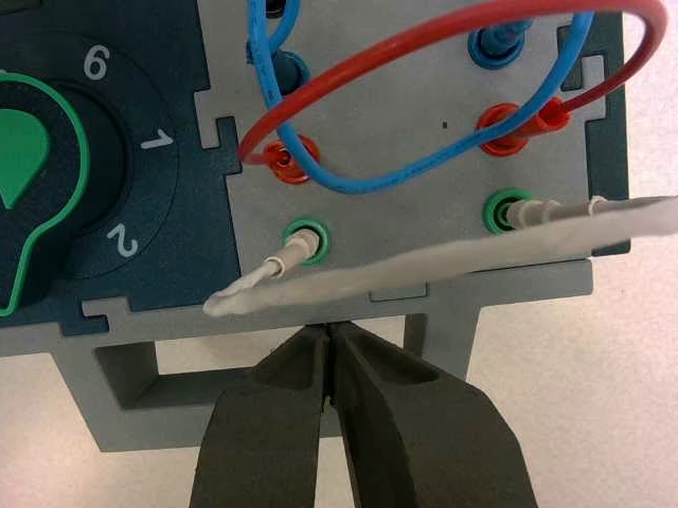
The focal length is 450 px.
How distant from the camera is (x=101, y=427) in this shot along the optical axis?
0.468 ft

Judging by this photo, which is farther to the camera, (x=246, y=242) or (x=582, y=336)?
(x=582, y=336)

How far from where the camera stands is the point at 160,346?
230mm

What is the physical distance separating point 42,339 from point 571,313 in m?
0.221

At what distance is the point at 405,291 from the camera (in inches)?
5.22

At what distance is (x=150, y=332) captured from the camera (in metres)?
0.137

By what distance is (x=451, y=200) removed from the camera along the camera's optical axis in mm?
128

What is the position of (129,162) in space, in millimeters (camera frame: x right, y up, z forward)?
(-62, 27, 129)

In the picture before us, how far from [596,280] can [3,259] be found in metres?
0.234

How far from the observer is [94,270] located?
0.134 m

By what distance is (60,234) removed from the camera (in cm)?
11.9

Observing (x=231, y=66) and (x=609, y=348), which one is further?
(x=609, y=348)

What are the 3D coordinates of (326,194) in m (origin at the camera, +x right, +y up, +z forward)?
(-0.004, 0.017, 0.129)

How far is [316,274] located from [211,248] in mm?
32

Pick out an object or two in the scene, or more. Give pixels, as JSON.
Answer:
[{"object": "white wire", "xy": [447, 259]}]

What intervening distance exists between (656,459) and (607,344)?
64 millimetres

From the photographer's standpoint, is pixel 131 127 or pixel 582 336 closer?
pixel 131 127

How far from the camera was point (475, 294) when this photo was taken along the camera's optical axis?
13.2cm
